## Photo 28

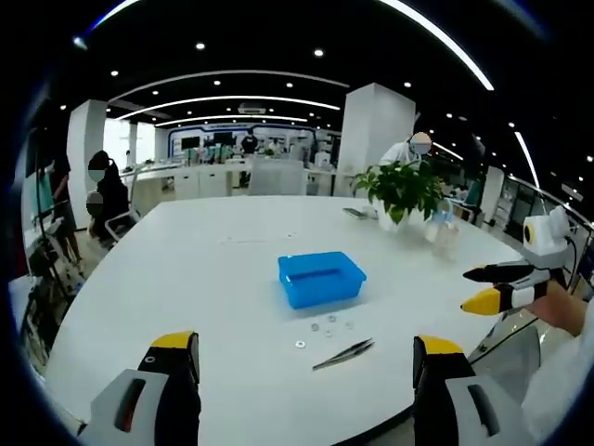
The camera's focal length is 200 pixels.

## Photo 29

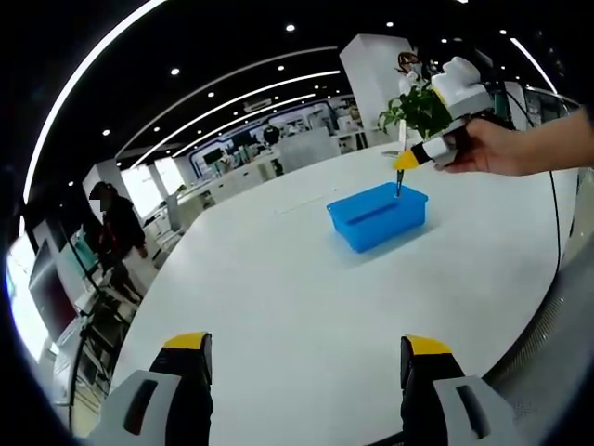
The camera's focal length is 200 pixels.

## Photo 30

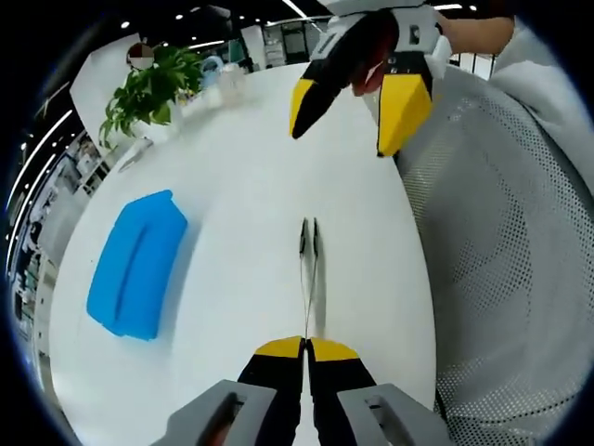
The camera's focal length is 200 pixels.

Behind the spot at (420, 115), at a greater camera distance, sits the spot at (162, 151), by 13.1 in.
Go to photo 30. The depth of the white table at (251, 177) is 9.8 in.
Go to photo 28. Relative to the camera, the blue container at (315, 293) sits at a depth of 14.6 in.
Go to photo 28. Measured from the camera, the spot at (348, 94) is 117.0 in away.
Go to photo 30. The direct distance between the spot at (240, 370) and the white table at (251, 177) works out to 8.9 in.
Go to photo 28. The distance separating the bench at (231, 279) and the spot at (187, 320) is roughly 5.9 in.
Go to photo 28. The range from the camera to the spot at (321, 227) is 30.7 in.
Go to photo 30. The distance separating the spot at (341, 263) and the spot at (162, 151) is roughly 22.8 in.
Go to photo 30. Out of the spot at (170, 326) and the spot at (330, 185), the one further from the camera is the spot at (330, 185).
